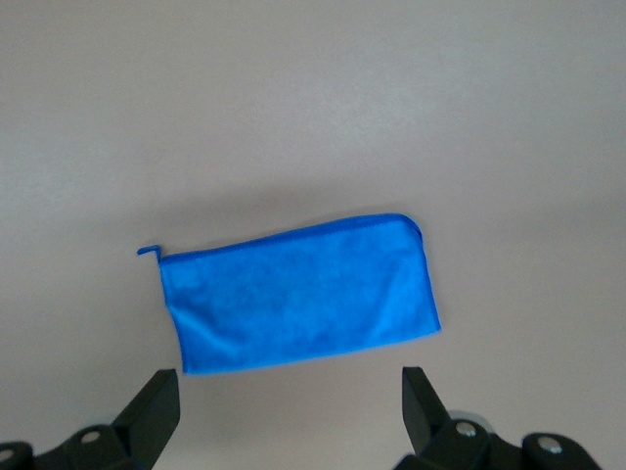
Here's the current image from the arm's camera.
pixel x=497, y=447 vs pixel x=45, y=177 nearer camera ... pixel x=497, y=447
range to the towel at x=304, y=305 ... 42.1 centimeters
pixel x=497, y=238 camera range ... 40.6 centimeters
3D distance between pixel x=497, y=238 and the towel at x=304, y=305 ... 22.1 centimeters
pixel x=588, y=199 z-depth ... 39.6 centimeters
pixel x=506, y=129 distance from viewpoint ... 38.3 centimeters
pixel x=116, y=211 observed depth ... 40.6 centimeters
